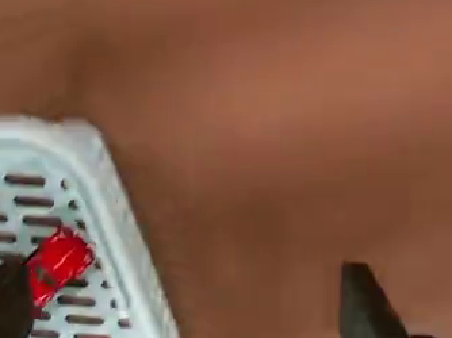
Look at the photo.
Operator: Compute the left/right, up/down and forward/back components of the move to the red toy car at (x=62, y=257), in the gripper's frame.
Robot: 13.7 cm to the left; 13.2 cm down; 30.2 cm forward
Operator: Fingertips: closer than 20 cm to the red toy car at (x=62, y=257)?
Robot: Nope
